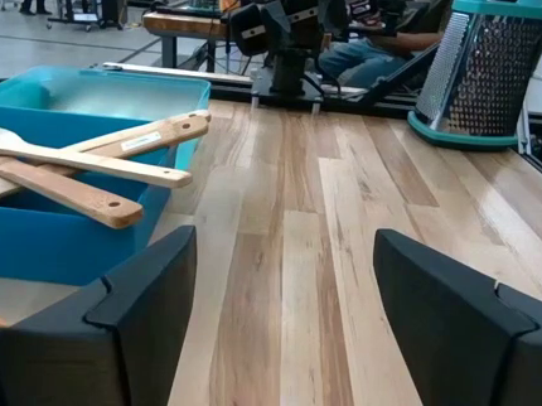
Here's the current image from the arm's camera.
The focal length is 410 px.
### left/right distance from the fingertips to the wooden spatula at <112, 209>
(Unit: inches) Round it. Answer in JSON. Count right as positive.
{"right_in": -4}

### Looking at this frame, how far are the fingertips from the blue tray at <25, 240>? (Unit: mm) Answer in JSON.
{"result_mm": 256}

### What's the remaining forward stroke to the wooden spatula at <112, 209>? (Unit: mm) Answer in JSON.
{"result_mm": 156}

